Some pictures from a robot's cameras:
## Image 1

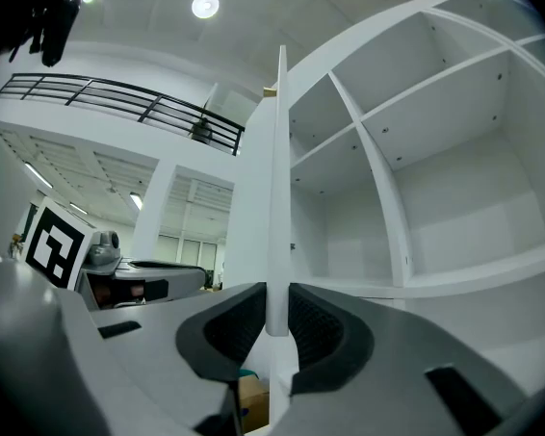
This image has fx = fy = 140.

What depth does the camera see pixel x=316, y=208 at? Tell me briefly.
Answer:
Close to 20.7 inches.
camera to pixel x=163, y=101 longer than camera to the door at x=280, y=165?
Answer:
Yep
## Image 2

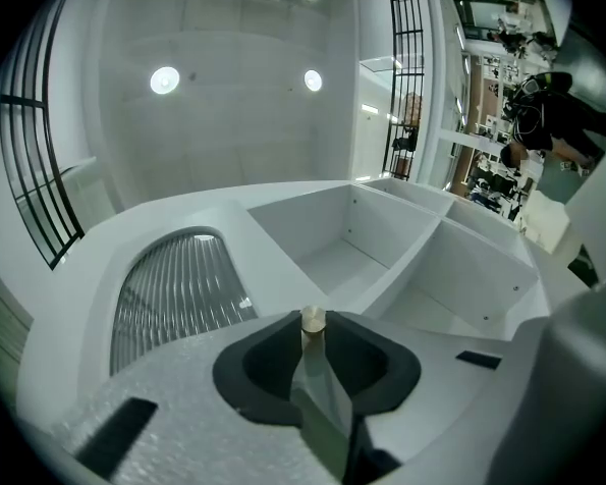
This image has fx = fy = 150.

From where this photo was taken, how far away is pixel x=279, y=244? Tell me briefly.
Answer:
Roughly 18.2 inches from the viewpoint.
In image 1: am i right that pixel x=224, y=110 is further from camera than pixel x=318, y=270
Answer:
Yep
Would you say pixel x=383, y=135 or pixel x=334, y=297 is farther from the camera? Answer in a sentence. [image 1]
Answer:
It would be pixel x=383, y=135.
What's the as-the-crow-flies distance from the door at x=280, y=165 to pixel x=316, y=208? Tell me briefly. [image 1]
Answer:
Roughly 16.8 inches.
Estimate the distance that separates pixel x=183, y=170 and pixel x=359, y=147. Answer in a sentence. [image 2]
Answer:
It comes to 193.5 inches.
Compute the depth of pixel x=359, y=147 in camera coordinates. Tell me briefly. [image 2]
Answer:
About 165.5 inches from the camera.
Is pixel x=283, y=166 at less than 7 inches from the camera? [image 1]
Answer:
Yep
